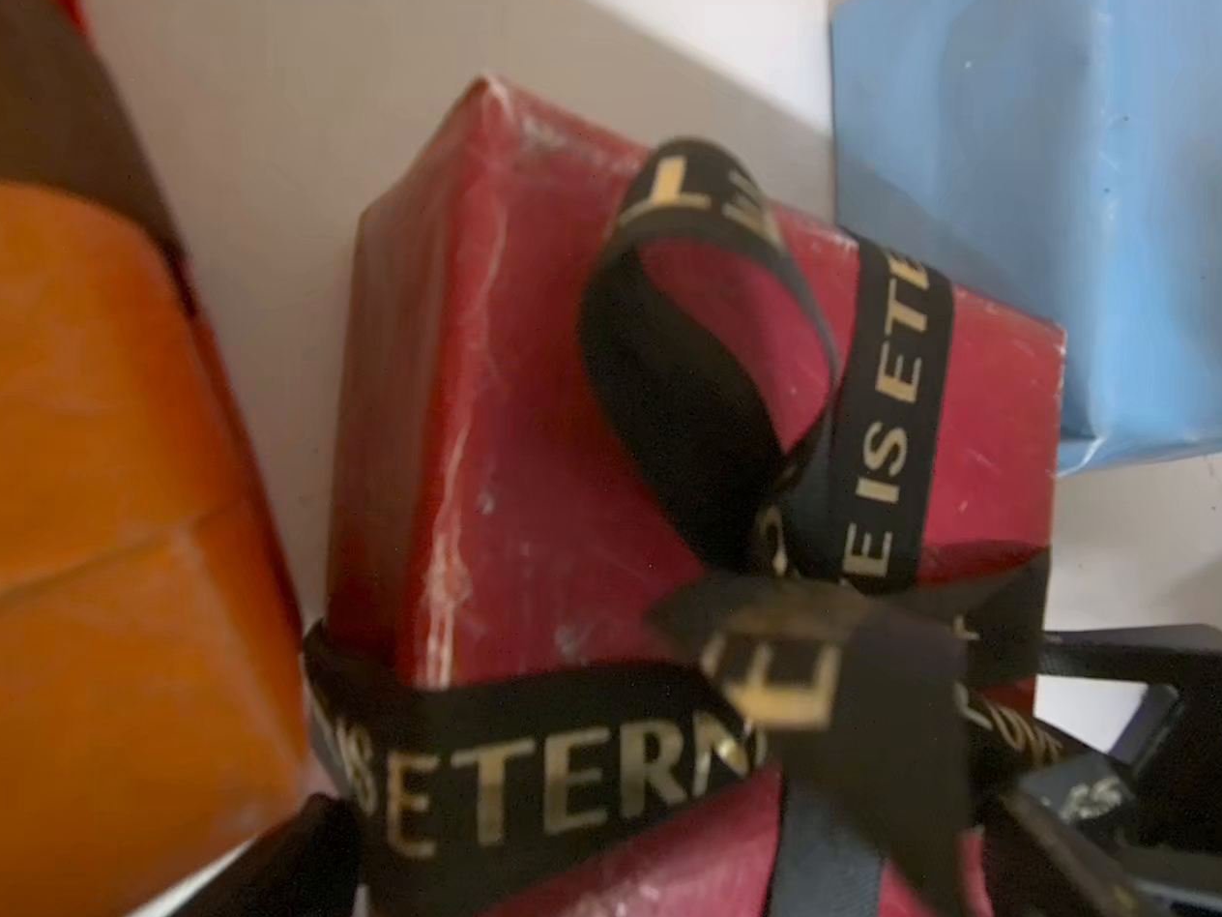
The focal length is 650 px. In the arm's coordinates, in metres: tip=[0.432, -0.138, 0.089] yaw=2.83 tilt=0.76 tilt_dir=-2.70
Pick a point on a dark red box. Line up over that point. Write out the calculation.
Dark red box: pixel (509, 551)
Where the gripper would land: (673, 826)
Offset right in the picture ≈ -0.028 m
Offset up in the picture ≈ 0.040 m
Picture right, in the arm's axes = (cos(yaw), sin(yaw)) = (cos(2.83), sin(2.83)) = (-0.952, 0.307)
Picture up, in the arm's axes = (-sin(yaw), cos(yaw)) = (-0.307, -0.952)
Move = offset right × picture right + offset up × picture up = -0.028 × (-0.952, 0.307) + 0.040 × (-0.307, -0.952) = (0.014, -0.047) m
Target = tip + move = (0.432, -0.138) + (0.014, -0.047) = (0.446, -0.185) m
Length of the move = √(0.014² + (-0.047)²) = 0.049 m
Lined up before moving (within 0.02 m)? 0.049 ≥ 0.02, so no
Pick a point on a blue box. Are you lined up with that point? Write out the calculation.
Blue box: pixel (1063, 68)
Where the gripper would land: (673, 826)
Offset right in the picture ≈ 0.111 m
Offset up in the picture ≈ 0.140 m
Picture right, in the arm's axes = (cos(yaw), sin(yaw)) = (cos(2.83), sin(2.83)) = (-0.952, 0.307)
Picture up, in the arm's axes = (-sin(yaw), cos(yaw)) = (-0.307, -0.952)
Move = offset right × picture right + offset up × picture up = 0.111 × (-0.952, 0.307) + 0.140 × (-0.307, -0.952) = (-0.149, -0.099) m
Target = tip + move = (0.432, -0.138) + (-0.149, -0.099) = (0.283, -0.237) m
Length of the move = √((-0.149)² + (-0.099)²) = 0.179 m
Lined up (within 0.02 m)? 0.179 ≥ 0.02, so no
